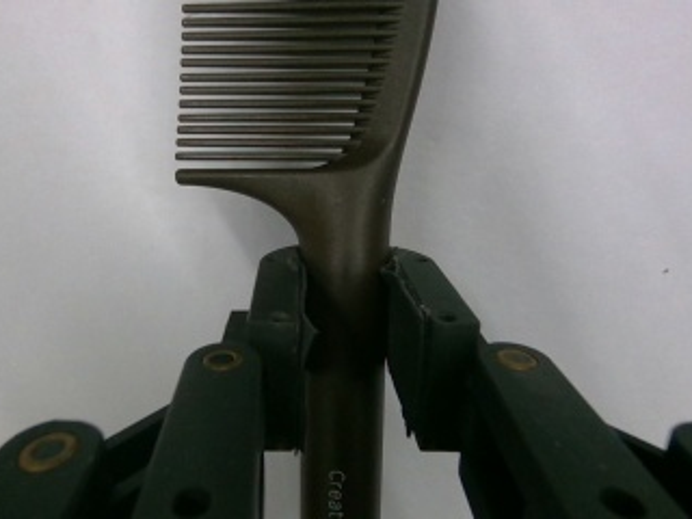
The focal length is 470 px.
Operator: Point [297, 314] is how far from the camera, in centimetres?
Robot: 7.2
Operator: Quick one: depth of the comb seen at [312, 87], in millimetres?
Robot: 77
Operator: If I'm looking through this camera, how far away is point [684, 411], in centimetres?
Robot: 14.8
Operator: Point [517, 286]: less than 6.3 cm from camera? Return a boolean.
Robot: False
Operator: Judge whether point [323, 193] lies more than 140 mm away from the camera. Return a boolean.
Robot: False
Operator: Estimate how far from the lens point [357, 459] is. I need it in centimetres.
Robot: 8.9
